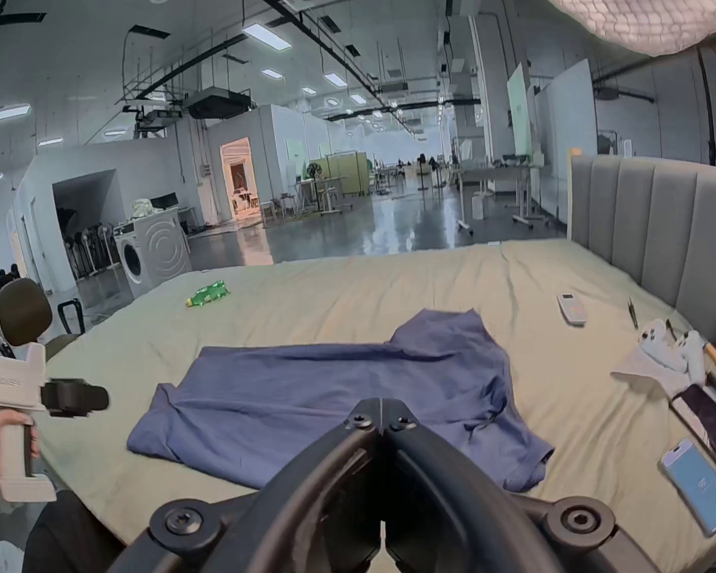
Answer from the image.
| depth of the surface at x=429, y=95 | 645 cm |
| sensor-to-surface at x=173, y=126 distance | 614 cm |
| estimated 3D distance, the surface at x=301, y=342 to the surface at x=350, y=218 | 463 cm |
